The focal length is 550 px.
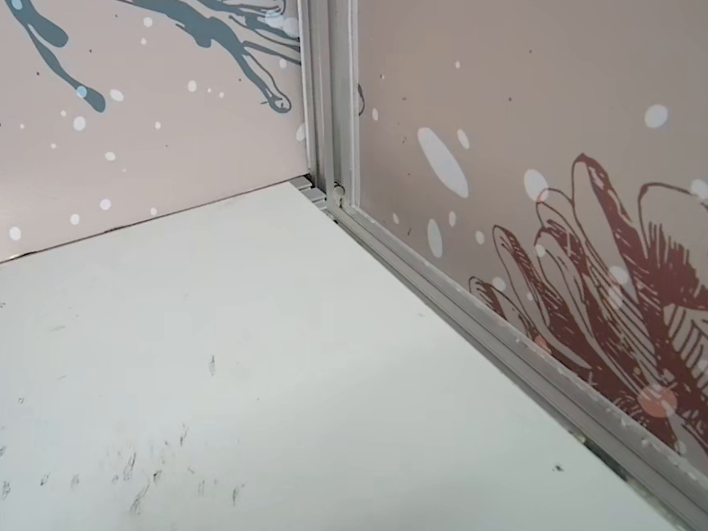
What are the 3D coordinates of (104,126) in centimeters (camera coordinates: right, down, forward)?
(-22.4, -11.6, 46.4)

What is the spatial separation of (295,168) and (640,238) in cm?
34.4

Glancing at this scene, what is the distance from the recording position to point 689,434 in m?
0.32

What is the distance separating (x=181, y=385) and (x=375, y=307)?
0.13 m

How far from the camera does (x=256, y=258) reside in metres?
0.41

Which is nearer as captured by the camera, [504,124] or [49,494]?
[49,494]

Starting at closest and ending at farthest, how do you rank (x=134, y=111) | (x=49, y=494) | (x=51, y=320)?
(x=49, y=494), (x=51, y=320), (x=134, y=111)

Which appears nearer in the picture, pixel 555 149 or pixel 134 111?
pixel 555 149

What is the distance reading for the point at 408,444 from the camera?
0.891 ft

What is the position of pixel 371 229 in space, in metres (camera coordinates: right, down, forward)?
(0.013, -0.032, 0.545)

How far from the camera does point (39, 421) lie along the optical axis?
0.28m

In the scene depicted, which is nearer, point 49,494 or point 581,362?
point 49,494

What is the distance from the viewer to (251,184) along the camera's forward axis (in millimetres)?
554

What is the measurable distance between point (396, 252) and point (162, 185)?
0.750 ft

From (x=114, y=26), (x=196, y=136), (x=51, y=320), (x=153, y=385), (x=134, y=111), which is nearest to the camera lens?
(x=153, y=385)

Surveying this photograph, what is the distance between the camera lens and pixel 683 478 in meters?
0.32

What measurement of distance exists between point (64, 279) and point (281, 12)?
303 mm

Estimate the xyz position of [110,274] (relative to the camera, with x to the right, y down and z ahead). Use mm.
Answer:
(-184, 6, 391)

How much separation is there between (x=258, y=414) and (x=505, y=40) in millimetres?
253

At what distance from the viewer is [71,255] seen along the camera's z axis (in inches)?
16.20

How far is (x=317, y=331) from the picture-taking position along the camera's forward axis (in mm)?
339

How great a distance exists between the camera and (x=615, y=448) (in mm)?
346

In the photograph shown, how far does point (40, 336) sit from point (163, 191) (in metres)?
0.21
